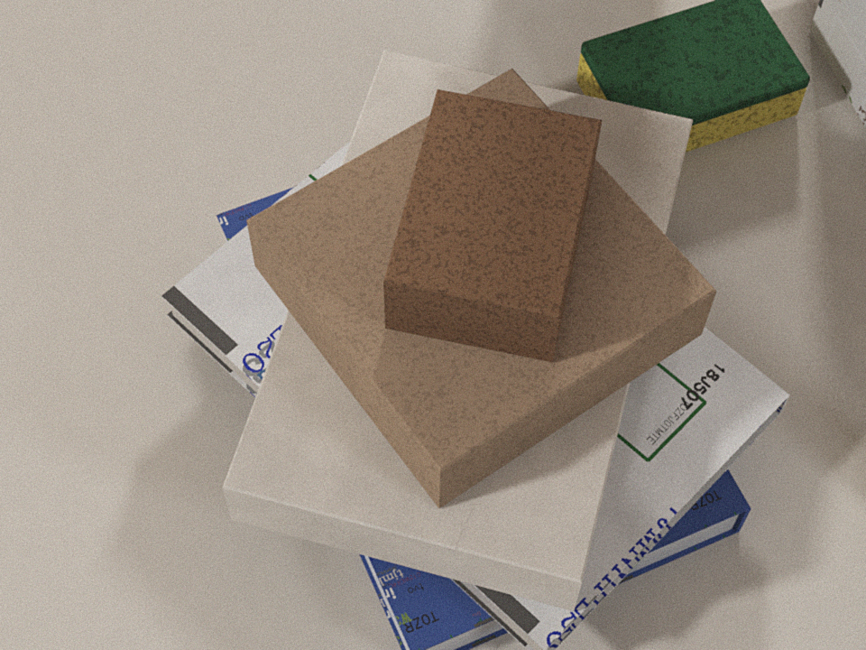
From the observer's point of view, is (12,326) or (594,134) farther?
(12,326)

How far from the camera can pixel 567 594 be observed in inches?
20.30

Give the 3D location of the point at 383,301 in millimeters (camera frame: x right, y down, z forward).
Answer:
(-17, -8, 514)

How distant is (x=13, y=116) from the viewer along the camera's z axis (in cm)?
67.8

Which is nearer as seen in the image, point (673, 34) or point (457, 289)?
point (457, 289)

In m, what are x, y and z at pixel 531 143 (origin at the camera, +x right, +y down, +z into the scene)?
(0.033, -0.060, 0.507)

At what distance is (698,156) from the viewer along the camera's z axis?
2.202ft

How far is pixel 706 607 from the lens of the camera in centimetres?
57.3

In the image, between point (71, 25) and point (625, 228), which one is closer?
point (625, 228)

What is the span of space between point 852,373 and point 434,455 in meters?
0.217

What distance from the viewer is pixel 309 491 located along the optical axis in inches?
20.34

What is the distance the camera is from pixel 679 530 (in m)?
0.561

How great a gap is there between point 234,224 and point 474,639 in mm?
194

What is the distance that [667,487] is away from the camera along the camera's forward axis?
552 millimetres

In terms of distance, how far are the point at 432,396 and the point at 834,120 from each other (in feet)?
0.923

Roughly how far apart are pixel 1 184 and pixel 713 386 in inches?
12.48

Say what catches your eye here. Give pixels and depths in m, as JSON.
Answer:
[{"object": "sponge", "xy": [700, 69], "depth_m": 0.661}]

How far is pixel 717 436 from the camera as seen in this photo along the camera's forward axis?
22.12 inches
